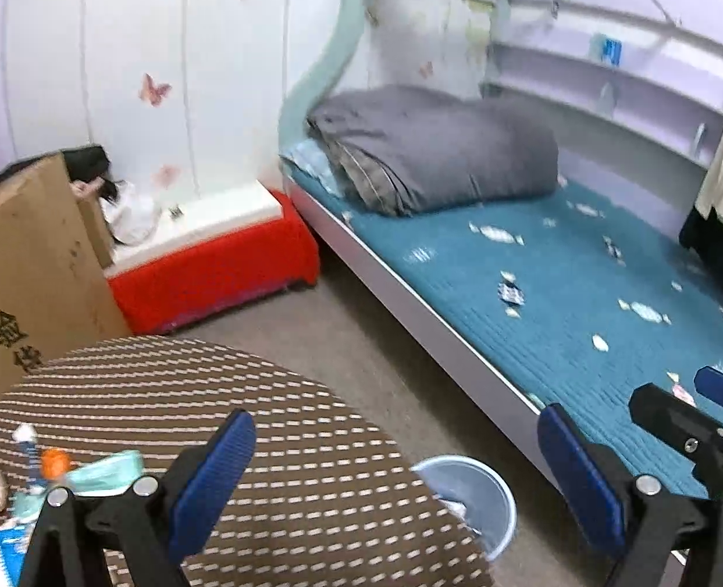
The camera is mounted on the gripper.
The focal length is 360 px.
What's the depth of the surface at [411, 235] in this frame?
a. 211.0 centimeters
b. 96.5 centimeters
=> b
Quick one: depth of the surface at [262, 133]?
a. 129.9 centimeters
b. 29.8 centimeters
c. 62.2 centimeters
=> a
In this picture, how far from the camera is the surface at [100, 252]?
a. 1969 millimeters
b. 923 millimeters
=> b
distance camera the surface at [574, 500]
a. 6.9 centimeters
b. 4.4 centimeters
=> a
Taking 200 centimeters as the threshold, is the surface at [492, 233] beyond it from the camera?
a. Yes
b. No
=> b
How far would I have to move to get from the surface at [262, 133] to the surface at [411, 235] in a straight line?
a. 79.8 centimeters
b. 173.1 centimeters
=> a
